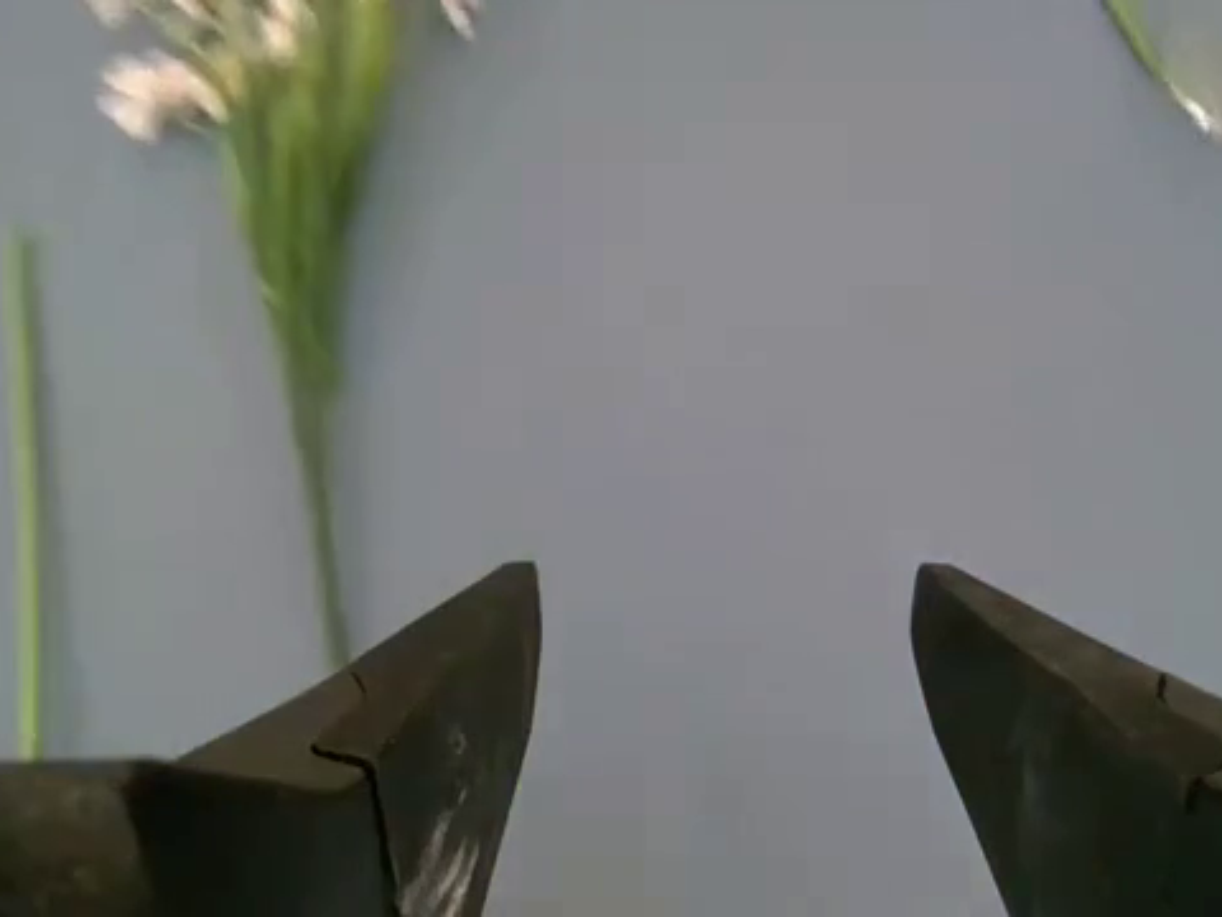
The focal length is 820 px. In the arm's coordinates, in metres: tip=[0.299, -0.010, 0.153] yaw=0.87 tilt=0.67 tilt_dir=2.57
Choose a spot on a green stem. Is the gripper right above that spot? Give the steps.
Green stem: pixel (19, 250)
Where the gripper would land: (741, 667)
Offset right in the image ~ -0.268 m
Offset up in the image ~ 0.155 m
Image right, in the arm's axes = (cos(yaw), sin(yaw)) = (cos(0.87), sin(0.87)) = (0.645, 0.764)
Image up, in the arm's axes = (-sin(yaw), cos(yaw)) = (-0.764, 0.645)
Move = offset right * image right + offset up * image up = -0.268 * (0.645, 0.764) + 0.155 * (-0.764, 0.645) = (-0.291, -0.105) m
New position = tip + move = (0.299, -0.010) + (-0.291, -0.105) = (0.008, -0.115) m
Distance to move = sqrt((-0.291)**2 + (-0.105)**2) = 0.309 m
Lined up (within 0.02 m)? 0.309 >= 0.02, so no
